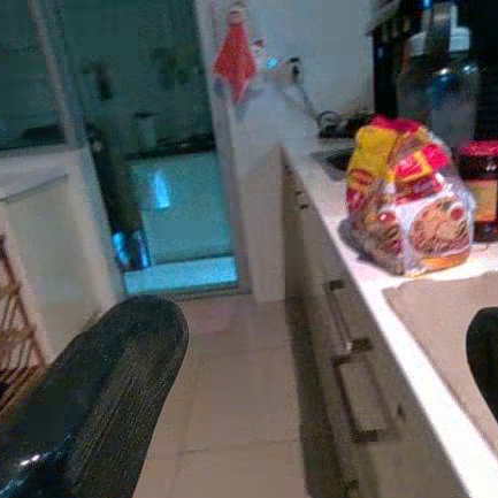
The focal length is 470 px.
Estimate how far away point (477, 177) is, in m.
0.516
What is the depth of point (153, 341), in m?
0.085
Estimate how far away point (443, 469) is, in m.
0.262
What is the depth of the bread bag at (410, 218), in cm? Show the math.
Physical span ≈ 16.5 cm
Edges: (410, 119), (410, 276)
Span in the image = 276 - 119 = 157 px
Distance = focal length * physical span / span in the image = 470 * 16.5 / 157 = 49.4 cm
